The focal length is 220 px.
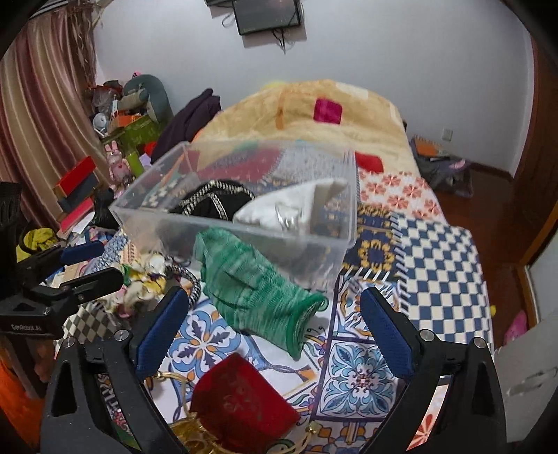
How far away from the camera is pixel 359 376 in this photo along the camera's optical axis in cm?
13.4

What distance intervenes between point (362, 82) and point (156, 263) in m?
1.510

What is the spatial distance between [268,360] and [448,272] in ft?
0.704

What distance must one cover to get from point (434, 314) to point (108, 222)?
2.988ft

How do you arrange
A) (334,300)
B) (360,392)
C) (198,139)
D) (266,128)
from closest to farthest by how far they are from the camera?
(360,392) → (334,300) → (266,128) → (198,139)

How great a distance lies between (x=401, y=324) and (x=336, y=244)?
7.6cm

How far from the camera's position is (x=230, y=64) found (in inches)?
45.66

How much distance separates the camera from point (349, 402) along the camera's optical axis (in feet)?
0.393

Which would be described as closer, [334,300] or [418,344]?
[418,344]

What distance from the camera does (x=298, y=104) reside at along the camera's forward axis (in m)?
0.586

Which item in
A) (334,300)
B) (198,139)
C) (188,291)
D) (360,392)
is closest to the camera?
(360,392)

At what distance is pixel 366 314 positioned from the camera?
9.8 cm

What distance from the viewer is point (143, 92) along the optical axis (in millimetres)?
1220

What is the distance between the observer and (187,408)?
0.407 ft

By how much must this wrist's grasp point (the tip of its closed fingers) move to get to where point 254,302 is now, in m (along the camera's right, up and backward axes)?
(-0.015, -0.016, -0.026)

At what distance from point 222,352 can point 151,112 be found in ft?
6.003

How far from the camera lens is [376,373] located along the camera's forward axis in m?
0.133

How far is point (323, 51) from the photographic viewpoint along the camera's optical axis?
0.983 meters

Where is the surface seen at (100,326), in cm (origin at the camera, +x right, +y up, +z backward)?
(-20.6, -11.3, -17.7)

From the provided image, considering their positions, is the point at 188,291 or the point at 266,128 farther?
the point at 266,128

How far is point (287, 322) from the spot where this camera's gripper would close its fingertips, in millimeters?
35

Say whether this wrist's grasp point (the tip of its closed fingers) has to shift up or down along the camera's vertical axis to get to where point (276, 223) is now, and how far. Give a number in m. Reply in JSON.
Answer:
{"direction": "up", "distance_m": 0.043}

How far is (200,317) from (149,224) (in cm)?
10.6

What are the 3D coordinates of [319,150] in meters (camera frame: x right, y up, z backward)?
(0.061, 0.104, -0.259)

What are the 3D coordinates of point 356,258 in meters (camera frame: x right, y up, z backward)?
(0.087, -0.028, -0.213)

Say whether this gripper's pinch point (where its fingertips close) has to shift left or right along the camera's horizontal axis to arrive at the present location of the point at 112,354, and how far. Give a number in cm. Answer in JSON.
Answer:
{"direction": "left", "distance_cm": 5.7}

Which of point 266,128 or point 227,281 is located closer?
point 227,281
